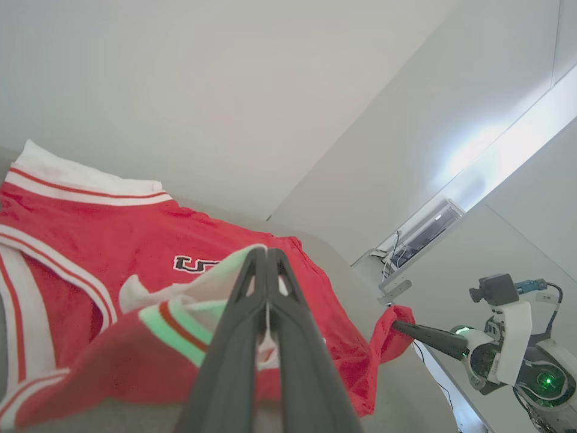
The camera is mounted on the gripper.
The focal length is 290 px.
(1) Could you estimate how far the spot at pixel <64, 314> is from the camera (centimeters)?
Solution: Its depth is about 18.2 centimeters.
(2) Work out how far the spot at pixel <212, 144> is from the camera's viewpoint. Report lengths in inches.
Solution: Close to 22.5 inches.
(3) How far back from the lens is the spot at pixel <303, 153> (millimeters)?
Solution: Depth: 720 millimeters.
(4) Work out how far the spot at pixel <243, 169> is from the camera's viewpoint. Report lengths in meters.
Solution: It's roughly 0.658 meters from the lens.
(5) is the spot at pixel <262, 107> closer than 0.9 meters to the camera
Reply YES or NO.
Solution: YES
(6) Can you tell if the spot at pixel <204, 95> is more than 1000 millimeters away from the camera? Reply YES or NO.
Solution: NO
